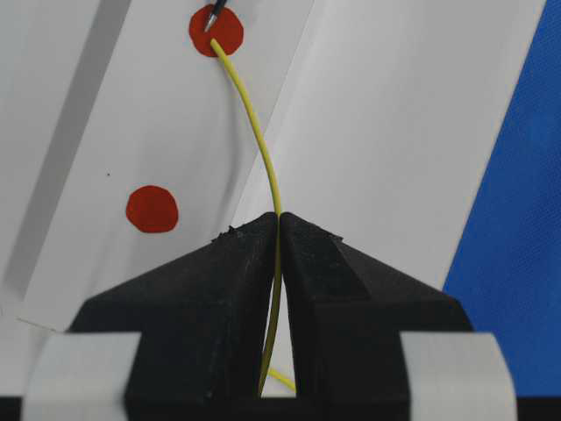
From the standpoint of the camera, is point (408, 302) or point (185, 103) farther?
point (185, 103)

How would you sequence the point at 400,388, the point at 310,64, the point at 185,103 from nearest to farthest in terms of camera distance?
the point at 400,388
the point at 185,103
the point at 310,64

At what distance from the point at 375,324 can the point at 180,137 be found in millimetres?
122

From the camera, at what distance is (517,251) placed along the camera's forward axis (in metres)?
0.229

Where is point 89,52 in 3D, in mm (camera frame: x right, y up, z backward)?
(-63, 53, -192)

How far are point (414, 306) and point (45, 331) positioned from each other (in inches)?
6.31

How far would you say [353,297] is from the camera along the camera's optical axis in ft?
0.269

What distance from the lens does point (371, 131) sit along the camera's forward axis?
209 mm

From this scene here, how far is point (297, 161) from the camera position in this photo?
0.676 feet

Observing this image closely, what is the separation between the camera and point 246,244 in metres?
0.118

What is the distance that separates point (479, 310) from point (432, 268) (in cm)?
3.4

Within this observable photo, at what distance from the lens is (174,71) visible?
0.178m

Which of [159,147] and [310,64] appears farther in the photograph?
[310,64]

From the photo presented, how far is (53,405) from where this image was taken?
0.207 feet

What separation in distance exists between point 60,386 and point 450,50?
19.0 centimetres

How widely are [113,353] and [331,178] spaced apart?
0.149 metres

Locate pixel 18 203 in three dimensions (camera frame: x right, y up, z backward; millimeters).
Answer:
(-88, 1, -194)

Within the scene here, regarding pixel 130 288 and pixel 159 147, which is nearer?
pixel 130 288

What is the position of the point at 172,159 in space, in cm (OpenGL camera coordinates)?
(-3.2, 1.5, -18.1)

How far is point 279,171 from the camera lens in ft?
0.674

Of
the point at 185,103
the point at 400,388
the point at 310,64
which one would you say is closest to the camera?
the point at 400,388

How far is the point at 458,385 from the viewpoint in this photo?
0.064 meters

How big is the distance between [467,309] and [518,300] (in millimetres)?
22
